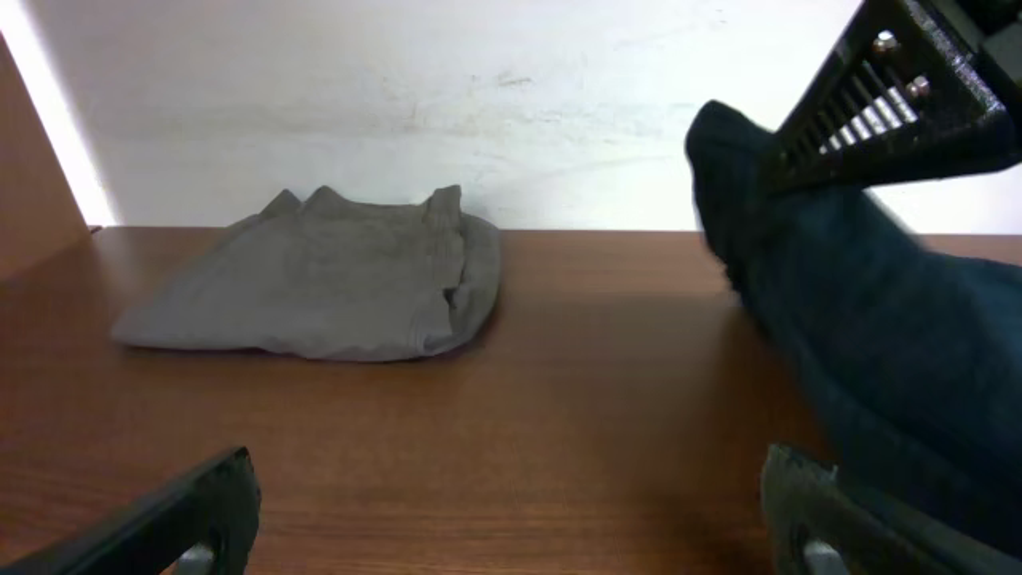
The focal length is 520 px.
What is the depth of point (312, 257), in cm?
50.8
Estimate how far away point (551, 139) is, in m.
0.579
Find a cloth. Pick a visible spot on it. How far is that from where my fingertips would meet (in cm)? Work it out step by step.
Where the fingertips would meet: pixel (508, 471), depth: about 9.5 cm
Cloth: pixel (345, 280), depth: about 46.8 cm
Forward = object depth - fingertip depth = 46.8 - 9.5 = 37.3 cm
Right of the fingertips: about -15.1 cm
Down from the fingertips: about -4.1 cm
Straight-line distance = sqrt(forward^2 + right^2 + down^2) = sqrt(37.3^2 + (-15.1)^2 + (-4.1)^2) = 40.4 cm
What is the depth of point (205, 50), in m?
0.547
